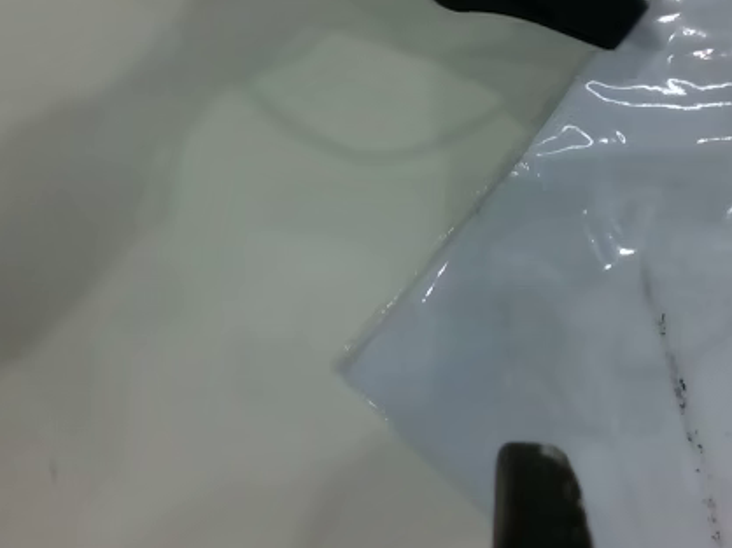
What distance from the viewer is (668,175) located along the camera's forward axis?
39.2 cm

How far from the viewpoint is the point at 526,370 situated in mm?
395

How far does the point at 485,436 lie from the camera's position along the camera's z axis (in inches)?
15.50

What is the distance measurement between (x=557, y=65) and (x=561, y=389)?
12.7cm

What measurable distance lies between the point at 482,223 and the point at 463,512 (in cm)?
11.0

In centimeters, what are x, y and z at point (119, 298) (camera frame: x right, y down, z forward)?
(-10.9, 1.1, 47.1)

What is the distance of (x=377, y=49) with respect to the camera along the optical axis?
17.73 inches

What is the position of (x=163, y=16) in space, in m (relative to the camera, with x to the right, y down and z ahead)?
(-0.095, -0.121, 0.493)

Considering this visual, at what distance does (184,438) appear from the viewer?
44.0 centimetres

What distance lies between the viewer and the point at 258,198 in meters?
0.457

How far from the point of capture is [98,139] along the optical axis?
1.617 feet

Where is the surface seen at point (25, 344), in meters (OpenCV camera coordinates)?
(-0.154, 0.032, 0.483)

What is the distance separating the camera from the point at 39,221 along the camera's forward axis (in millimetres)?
496

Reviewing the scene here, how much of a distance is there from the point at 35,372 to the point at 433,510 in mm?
196

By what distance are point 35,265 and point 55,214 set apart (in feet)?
0.082

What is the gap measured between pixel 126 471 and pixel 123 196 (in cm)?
12.3

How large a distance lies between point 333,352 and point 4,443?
0.159 metres

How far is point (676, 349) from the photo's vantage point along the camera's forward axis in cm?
37.7
